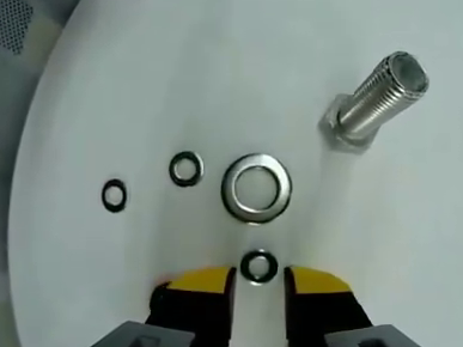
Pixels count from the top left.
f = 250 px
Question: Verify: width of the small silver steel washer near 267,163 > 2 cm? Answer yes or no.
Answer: Yes

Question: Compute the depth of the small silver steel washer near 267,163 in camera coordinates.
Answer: 13.2 cm

